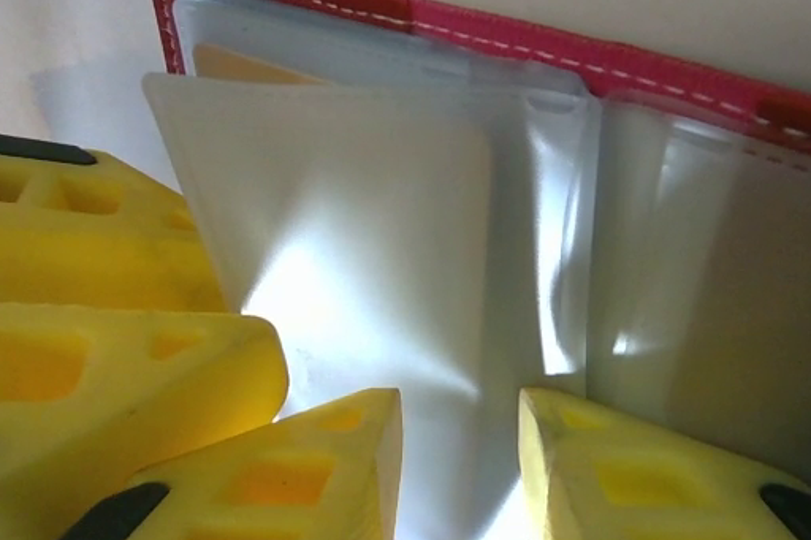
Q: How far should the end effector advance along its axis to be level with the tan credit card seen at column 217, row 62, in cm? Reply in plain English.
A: Roughly 3.0cm.
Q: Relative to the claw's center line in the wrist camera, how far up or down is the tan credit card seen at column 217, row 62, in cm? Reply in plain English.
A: Shift 4.7cm up to line up.
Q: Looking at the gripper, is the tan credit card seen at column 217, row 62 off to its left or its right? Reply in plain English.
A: The tan credit card seen at column 217, row 62? left.
